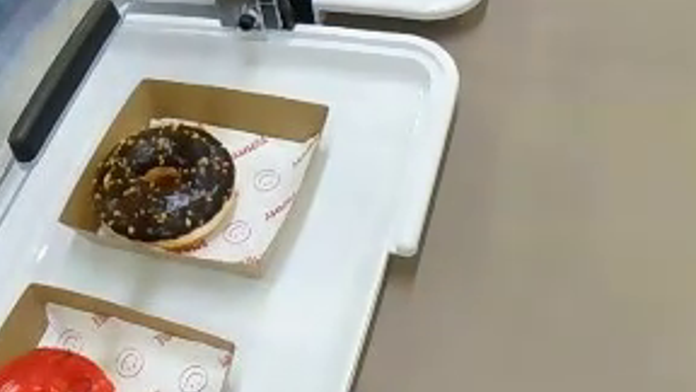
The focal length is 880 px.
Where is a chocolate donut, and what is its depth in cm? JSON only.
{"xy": [167, 182], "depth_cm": 55.1}
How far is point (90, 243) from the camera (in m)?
0.560
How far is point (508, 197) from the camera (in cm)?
54.7
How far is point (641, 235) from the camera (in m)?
0.517
